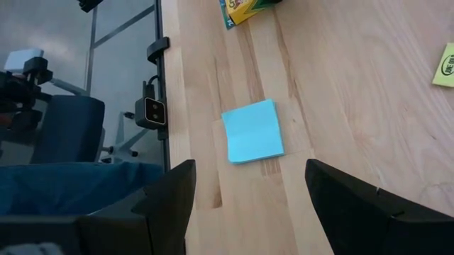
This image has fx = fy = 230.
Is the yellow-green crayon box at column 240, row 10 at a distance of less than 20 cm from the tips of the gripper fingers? no
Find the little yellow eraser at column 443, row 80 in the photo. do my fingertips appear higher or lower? Lower.
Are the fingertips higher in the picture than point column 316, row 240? Yes.
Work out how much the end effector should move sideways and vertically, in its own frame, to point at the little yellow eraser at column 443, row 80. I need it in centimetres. 21.2 cm right; 2.0 cm up.
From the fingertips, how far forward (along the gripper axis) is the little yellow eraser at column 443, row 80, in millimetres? 142 mm.
